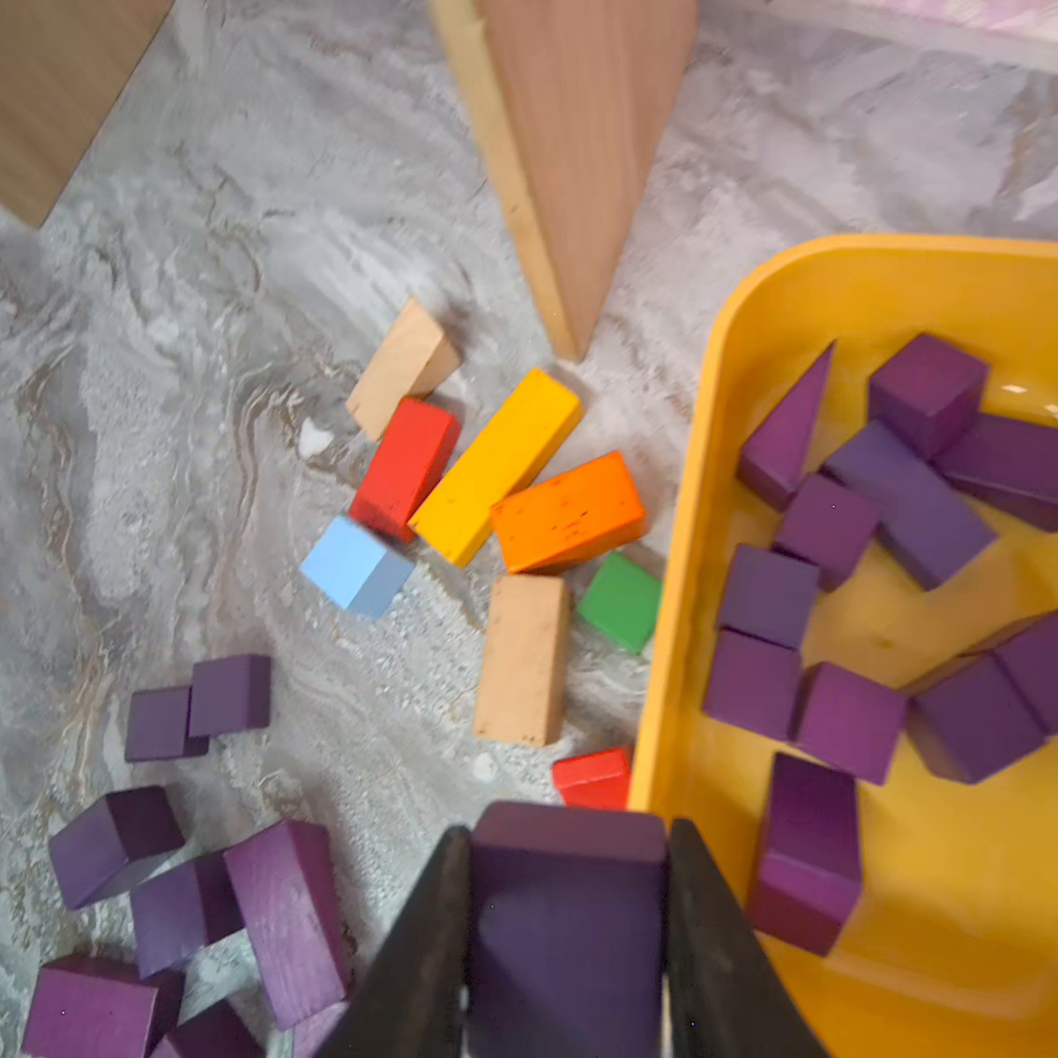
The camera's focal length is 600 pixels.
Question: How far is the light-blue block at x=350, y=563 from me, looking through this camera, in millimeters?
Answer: 253 millimeters

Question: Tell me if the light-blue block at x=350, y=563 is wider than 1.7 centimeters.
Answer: yes

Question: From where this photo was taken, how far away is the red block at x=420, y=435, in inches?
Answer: 11.0 inches

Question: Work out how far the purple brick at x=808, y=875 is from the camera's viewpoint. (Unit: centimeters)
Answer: 19.1 centimeters

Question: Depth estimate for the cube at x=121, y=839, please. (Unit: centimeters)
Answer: 24.0 centimeters

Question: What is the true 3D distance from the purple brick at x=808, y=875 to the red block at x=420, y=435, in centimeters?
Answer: 22.3 centimeters

